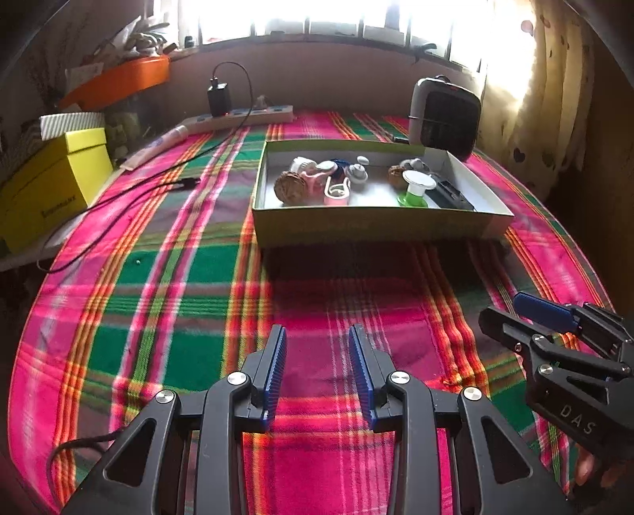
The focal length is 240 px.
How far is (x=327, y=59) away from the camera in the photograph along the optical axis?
0.45 metres

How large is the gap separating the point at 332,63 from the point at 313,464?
0.72 meters

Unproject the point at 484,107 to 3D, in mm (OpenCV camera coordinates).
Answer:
(524, -504, 503)

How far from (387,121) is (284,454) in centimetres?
62.8

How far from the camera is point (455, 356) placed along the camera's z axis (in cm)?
12.8

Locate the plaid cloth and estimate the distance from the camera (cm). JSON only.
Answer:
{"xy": [159, 277], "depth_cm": 16.2}

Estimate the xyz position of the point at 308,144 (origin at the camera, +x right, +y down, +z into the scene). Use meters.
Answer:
(-0.010, -0.145, 0.257)

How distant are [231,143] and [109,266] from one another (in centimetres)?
27.7

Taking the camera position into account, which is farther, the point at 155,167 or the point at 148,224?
the point at 155,167

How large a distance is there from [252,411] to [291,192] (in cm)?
17.3

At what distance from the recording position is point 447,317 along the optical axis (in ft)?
0.48

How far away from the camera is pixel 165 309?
0.14 m

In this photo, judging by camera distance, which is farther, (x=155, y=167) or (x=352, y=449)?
(x=155, y=167)

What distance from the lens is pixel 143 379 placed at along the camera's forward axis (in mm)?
110

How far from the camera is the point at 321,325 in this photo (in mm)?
143

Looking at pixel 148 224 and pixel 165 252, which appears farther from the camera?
pixel 148 224

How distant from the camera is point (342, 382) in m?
0.12

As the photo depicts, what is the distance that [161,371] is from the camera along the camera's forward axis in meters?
0.12

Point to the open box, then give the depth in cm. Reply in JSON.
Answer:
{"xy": [373, 228], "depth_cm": 17.7}
